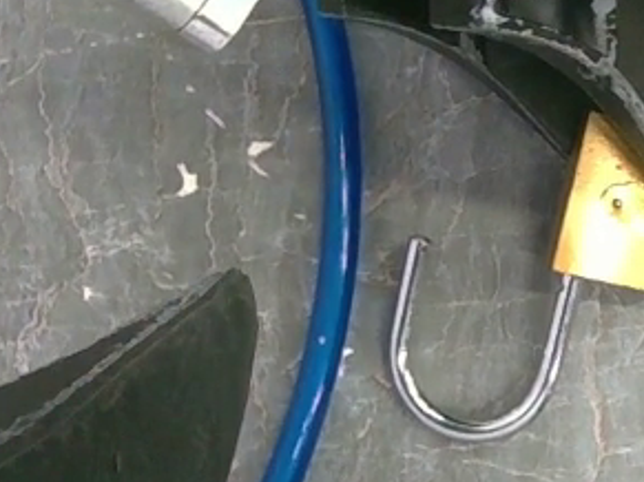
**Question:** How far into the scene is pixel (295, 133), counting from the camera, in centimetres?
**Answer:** 32.3 centimetres.

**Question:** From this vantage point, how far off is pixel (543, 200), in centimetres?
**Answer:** 31.0 centimetres.

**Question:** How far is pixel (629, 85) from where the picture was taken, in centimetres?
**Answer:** 22.4 centimetres.

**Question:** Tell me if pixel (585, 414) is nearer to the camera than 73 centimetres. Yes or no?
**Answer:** Yes.

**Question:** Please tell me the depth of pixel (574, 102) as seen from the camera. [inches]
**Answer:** 10.8 inches.

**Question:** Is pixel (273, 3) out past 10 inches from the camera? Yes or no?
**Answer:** Yes.

